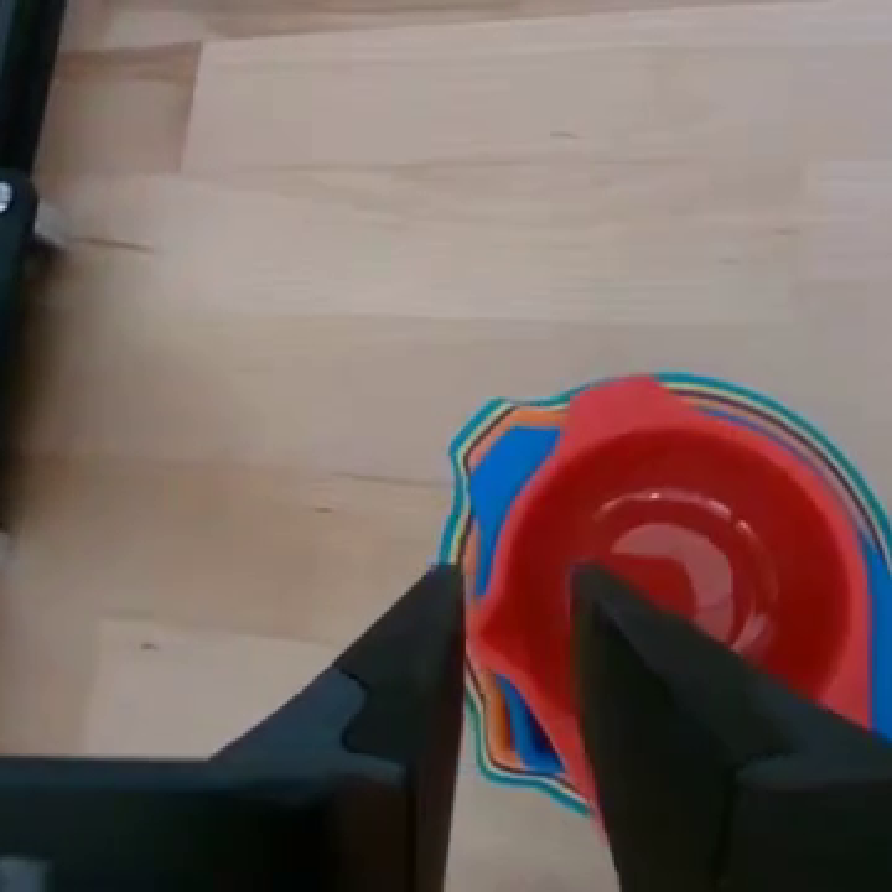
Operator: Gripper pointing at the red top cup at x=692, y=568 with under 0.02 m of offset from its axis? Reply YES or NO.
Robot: NO
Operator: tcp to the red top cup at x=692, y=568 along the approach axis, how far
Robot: 2.8 cm ahead.
